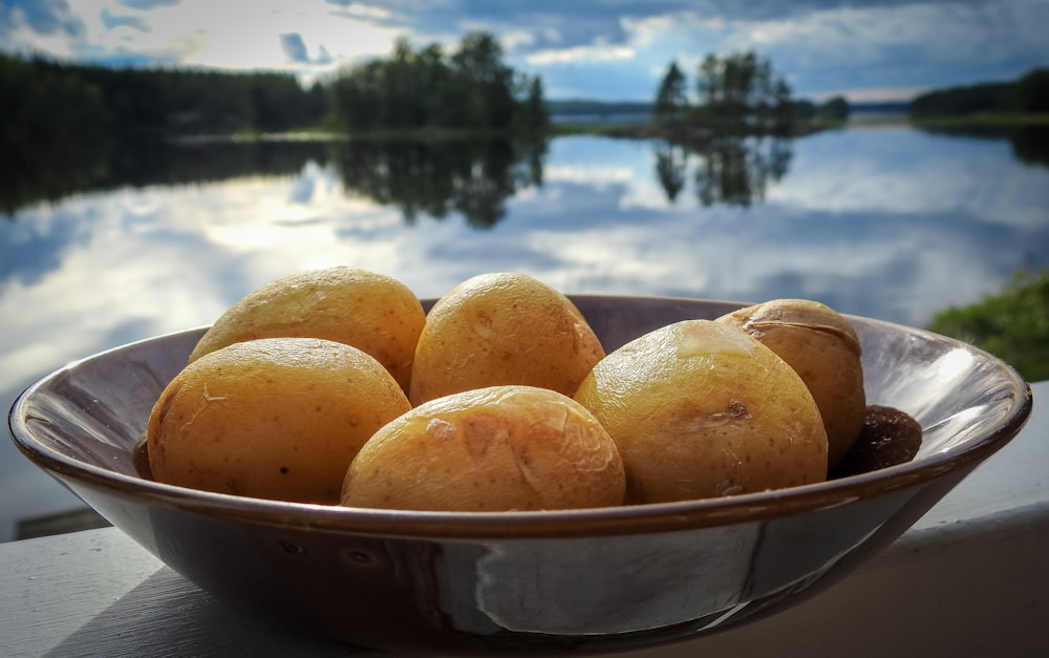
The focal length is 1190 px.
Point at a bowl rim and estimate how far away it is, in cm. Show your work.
Location: (521, 523)
Endpoints: (37, 464), (1021, 427)
Span in pixels = √((1021 - 37)² + (464 - 427)²) = 985 px
Physical span ≈ 21.1 cm
Distance from the camera = focal length × physical span / span in pixels = 1190 × 21.1 / 985 = 25.5 cm
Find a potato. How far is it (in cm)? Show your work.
Location: (489, 455)
Endpoints: (350, 466), (615, 449)
Span in pixels = √((615 - 350)² + (466 - 449)²) = 266 px
Physical span ≈ 6.4 cm
Distance from the camera = focal length × physical span / span in pixels = 1190 × 6.4 / 266 = 28.6 cm
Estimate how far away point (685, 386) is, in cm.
31.3
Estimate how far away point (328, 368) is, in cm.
32.5
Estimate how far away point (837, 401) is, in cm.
36.6
